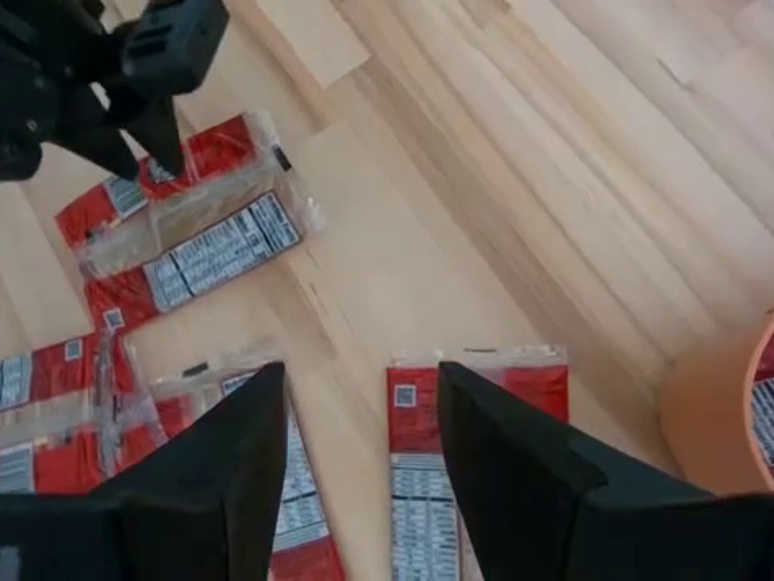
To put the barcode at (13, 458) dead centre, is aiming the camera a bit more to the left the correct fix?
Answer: yes
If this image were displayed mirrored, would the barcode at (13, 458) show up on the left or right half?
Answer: right
